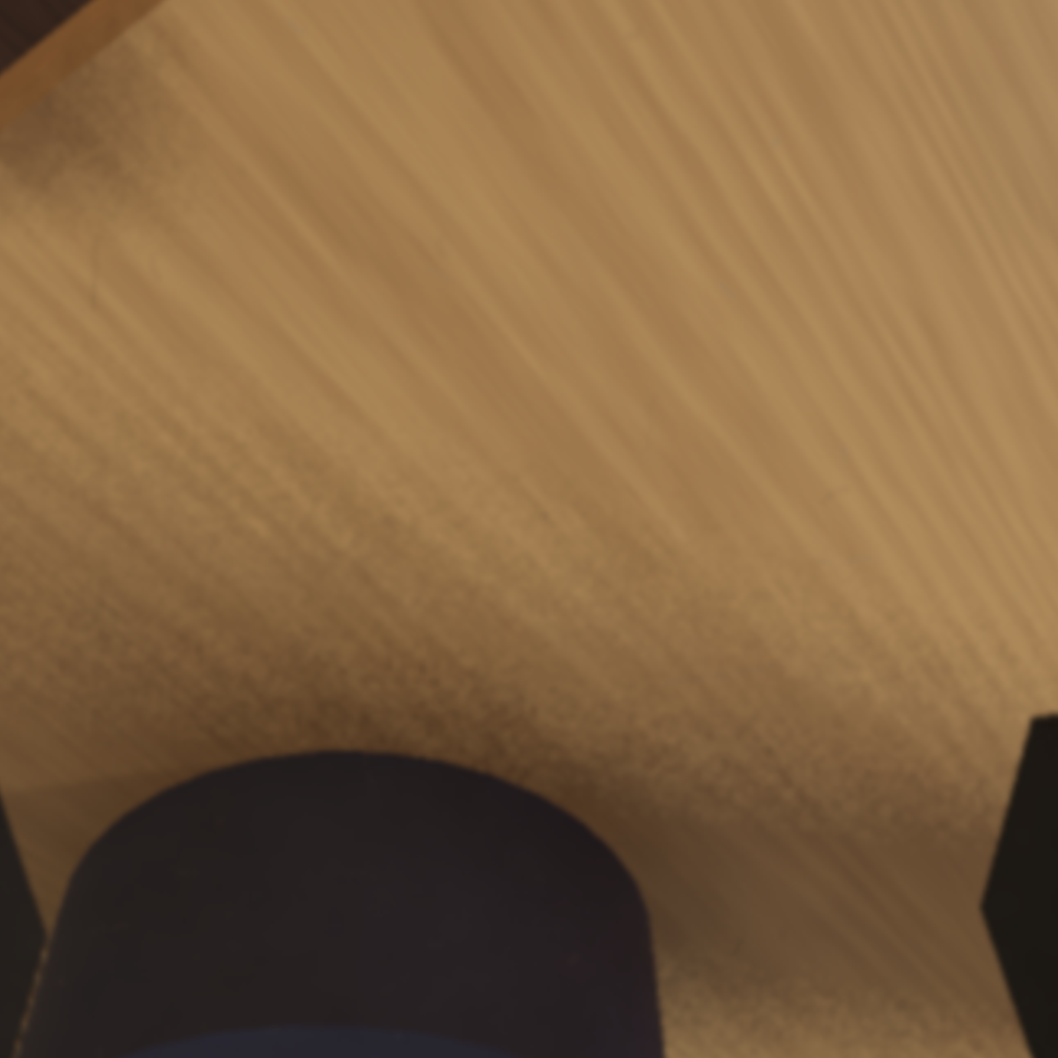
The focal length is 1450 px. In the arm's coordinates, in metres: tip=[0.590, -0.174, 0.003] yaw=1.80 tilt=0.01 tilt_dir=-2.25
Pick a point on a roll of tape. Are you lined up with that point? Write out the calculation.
Roll of tape: at (342, 981)
Where the gripper would land: (502, 297)
Gap right in the image ≈ -0.024 m
Gap up in the image ≈ -0.076 m
Image right, in the arm's axes = (cos(yaw), sin(yaw)) = (cos(1.80), sin(1.80)) = (-0.227, 0.974)
Image up, in the arm's axes = (-sin(yaw), cos(yaw)) = (-0.974, -0.227)
Move = gap right × image right + gap up × image up = -0.024 × (-0.227, 0.974) + (-0.076) × (-0.974, -0.227) = (0.079, -0.006) m
Target = tip + move = (0.590, -0.174) + (0.079, -0.006) = (0.669, -0.180) m
Length of the move = √(0.079² + (-0.006)²) = 0.079 m
Lined up (within 0.02 m)? 0.079 ≥ 0.02, so no
